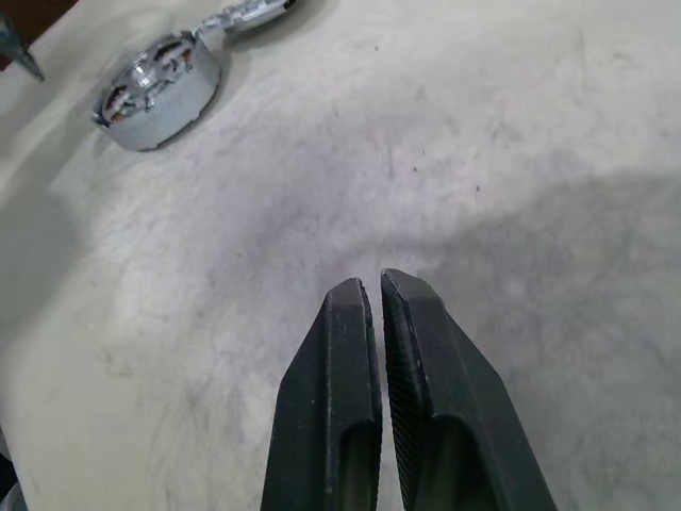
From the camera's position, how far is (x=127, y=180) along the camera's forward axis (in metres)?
0.227

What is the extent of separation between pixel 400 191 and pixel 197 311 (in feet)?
0.281

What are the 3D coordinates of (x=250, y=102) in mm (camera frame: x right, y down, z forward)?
(-43, -77, 211)

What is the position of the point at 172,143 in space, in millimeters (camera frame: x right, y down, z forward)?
(-88, -61, 226)

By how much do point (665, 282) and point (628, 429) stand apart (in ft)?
0.115

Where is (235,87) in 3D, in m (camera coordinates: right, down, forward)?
(-0.054, -0.091, 0.225)

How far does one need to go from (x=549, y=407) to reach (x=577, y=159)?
0.071 m

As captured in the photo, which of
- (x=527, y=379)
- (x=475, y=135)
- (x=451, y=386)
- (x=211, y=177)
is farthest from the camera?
(x=211, y=177)

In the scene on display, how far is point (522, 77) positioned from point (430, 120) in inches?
1.32

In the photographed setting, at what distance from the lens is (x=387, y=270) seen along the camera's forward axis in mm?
118

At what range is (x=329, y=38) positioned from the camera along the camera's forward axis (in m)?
0.207

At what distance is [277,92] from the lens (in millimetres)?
205

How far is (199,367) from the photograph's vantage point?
0.141m

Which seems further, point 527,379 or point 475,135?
point 475,135

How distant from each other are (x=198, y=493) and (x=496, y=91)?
6.22 inches

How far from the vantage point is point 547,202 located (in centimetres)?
11.7

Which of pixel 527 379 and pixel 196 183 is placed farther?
pixel 196 183

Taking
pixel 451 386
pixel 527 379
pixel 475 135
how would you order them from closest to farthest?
1. pixel 451 386
2. pixel 527 379
3. pixel 475 135

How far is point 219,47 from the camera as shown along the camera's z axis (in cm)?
25.8

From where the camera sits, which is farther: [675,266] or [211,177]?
[211,177]

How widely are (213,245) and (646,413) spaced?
147mm

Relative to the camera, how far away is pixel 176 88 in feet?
0.699

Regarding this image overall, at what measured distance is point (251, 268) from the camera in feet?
0.506
